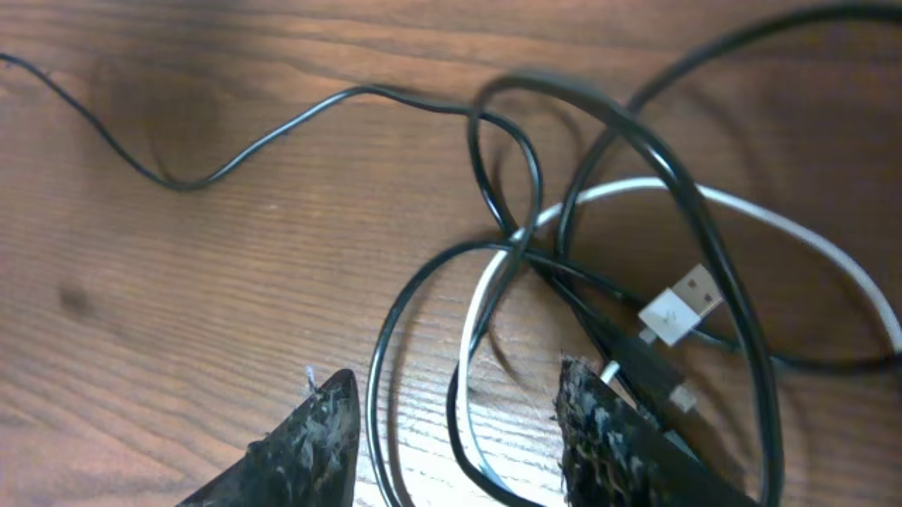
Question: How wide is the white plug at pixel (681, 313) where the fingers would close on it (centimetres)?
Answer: About 1.5 cm

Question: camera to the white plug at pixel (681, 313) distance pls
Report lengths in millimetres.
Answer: About 149 mm

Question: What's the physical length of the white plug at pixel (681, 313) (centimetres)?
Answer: About 2.6 cm

